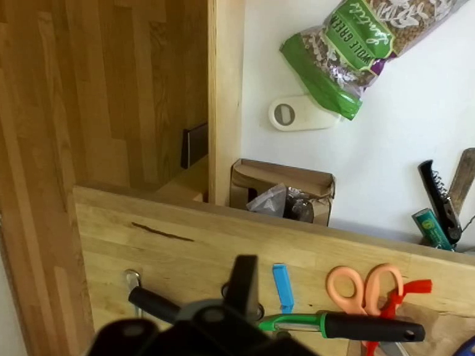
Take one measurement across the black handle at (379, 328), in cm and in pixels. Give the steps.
Physical size ≈ 11.0 cm
Opposite edges: (325, 324), (424, 332)
Size in pixels = √((424 − 325)² + (332 − 324)²) = 99 px
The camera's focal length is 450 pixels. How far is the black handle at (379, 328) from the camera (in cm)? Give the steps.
Distance = focal length × physical size ÷ size in pixels = 450 × 11.0 ÷ 99 = 50.0 cm
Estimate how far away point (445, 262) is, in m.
0.475
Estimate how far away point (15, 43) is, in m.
1.570
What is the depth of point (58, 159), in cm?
173.0
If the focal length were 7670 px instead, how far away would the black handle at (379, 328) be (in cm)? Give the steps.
Distance = focal length × physical size ÷ size in pixels = 7670 × 11.0 ÷ 99 = 852.2 cm
